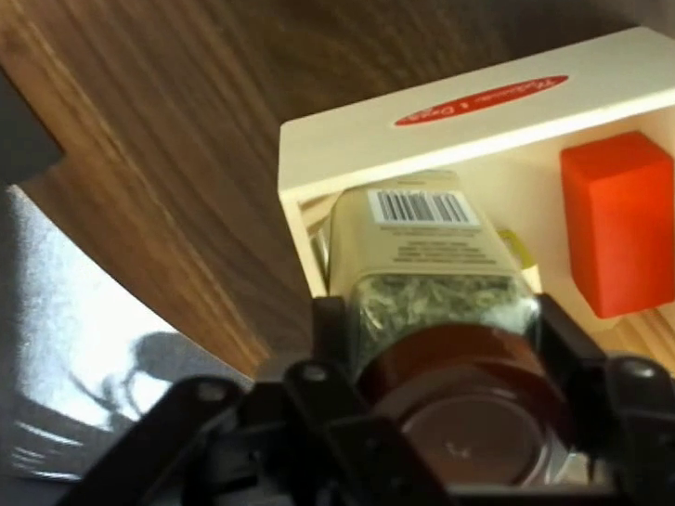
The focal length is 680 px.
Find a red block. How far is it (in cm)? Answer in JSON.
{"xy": [616, 171], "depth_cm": 22.2}
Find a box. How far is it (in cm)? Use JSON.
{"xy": [487, 123], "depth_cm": 20.0}
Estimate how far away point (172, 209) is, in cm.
26.6
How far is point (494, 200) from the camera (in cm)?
25.6
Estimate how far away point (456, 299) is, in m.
0.15
